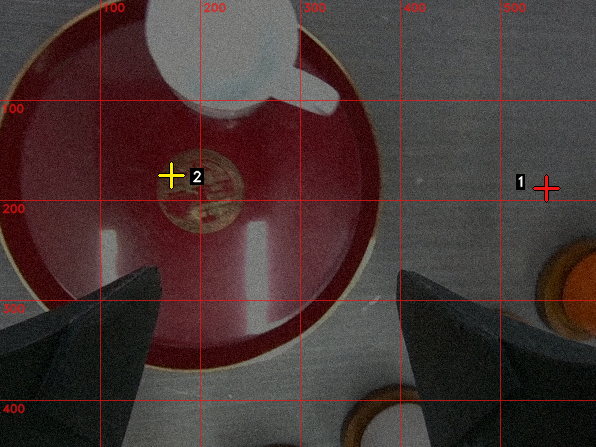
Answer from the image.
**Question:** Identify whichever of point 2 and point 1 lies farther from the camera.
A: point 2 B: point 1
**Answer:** B: point 1

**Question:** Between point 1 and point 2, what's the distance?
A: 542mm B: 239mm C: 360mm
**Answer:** C: 360mm

